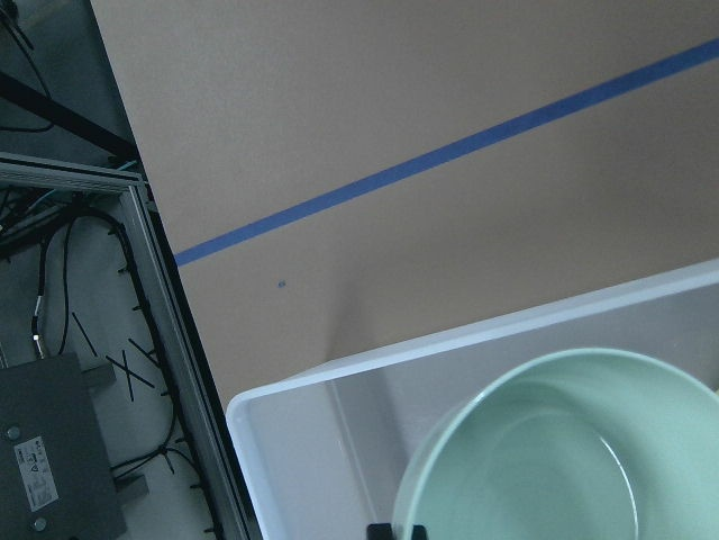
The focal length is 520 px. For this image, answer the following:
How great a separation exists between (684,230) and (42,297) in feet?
4.802

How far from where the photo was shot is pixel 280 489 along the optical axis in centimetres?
28.3

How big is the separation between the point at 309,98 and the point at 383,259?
0.119 metres

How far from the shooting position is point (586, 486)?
234 millimetres

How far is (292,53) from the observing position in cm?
35.1

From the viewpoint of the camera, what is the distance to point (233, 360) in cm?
38.1

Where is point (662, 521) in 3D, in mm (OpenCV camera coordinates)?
(128, 105, 220)

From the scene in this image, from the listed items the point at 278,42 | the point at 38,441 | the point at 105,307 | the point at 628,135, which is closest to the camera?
the point at 628,135

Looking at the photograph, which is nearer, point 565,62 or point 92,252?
point 565,62

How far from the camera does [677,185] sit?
28.7 centimetres

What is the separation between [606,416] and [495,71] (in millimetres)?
203

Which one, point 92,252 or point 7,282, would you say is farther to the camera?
point 7,282

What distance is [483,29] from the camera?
31.3 cm

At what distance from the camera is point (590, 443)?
23.8cm

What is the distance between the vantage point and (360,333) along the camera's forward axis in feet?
1.147

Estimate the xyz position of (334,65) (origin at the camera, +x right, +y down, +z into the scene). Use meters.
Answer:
(-0.017, -0.136, 0.343)

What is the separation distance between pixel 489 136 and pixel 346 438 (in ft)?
0.707

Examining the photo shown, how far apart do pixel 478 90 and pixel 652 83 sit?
0.095 m

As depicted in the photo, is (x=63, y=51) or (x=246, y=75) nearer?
(x=246, y=75)

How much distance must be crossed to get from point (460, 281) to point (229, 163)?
18.2 cm

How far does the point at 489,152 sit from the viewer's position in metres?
0.317

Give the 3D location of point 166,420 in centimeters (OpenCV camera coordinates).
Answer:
(-46.6, 35.5, 126.1)

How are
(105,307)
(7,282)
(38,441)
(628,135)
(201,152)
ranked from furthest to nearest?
(7,282)
(105,307)
(38,441)
(201,152)
(628,135)
